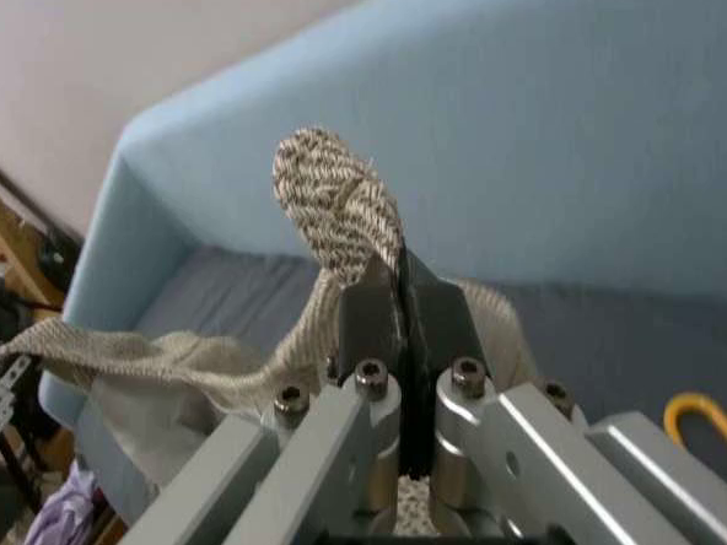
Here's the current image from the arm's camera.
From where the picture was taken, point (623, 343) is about 523 mm away.
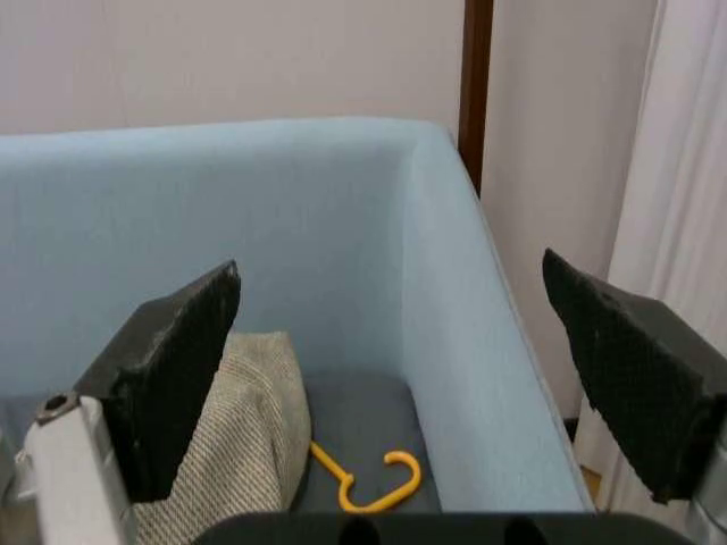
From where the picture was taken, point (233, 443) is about 416 mm away.
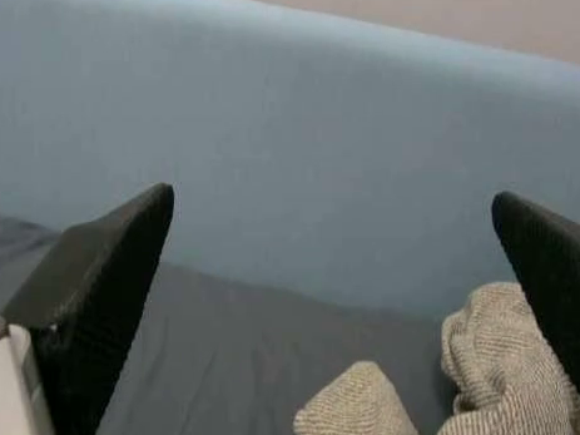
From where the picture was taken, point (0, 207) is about 784 mm away.
